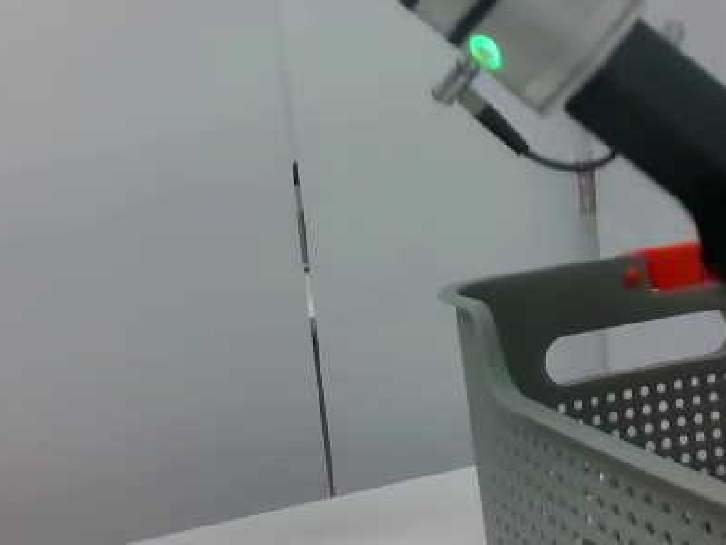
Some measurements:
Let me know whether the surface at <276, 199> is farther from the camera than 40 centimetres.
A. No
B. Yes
B. Yes
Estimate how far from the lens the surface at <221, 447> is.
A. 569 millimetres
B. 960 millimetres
B. 960 millimetres
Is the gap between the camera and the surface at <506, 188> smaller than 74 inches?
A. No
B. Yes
B. Yes
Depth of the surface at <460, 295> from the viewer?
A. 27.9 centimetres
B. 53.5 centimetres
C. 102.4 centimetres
B. 53.5 centimetres
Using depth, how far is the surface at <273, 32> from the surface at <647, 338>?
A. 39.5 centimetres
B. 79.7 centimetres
A. 39.5 centimetres
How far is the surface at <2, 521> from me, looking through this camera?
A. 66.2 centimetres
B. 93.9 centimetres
B. 93.9 centimetres
